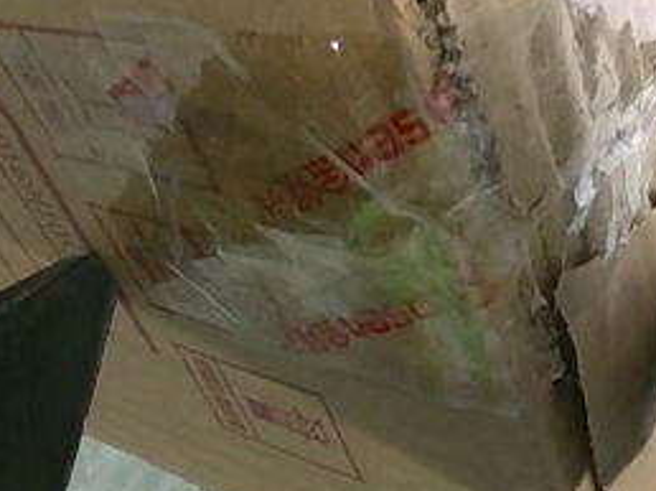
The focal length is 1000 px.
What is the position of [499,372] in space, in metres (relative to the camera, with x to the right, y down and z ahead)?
(0.019, 0.014, 0.112)

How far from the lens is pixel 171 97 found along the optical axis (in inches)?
4.40

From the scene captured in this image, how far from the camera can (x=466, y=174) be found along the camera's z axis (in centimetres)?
9.4

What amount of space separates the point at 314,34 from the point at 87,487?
249mm

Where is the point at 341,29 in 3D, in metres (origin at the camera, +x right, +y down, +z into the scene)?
(0.001, -0.019, 0.088)

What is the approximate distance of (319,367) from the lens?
13.6 cm

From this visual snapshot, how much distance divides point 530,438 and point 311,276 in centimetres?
3.2

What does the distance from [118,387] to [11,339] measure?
7.1 cm

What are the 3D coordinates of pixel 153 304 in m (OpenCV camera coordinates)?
(-0.026, 0.009, 0.154)

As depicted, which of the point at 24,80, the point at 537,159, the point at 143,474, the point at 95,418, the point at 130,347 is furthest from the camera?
the point at 143,474

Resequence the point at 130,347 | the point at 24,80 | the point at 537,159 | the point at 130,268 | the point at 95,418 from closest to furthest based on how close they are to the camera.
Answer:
1. the point at 537,159
2. the point at 24,80
3. the point at 130,268
4. the point at 130,347
5. the point at 95,418

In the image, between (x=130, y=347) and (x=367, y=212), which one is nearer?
(x=367, y=212)

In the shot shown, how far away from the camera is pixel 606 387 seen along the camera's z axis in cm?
12.5

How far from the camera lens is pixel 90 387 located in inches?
5.86

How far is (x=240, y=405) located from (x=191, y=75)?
0.07 m

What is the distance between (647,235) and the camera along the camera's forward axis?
130mm

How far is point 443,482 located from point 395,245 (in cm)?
4.7

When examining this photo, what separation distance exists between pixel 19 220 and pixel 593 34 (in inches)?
3.84

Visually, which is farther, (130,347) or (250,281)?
(130,347)

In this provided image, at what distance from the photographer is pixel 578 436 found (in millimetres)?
124

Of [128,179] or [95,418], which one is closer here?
[128,179]

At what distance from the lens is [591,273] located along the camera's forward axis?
0.12m

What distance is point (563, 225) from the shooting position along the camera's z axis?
0.11 m
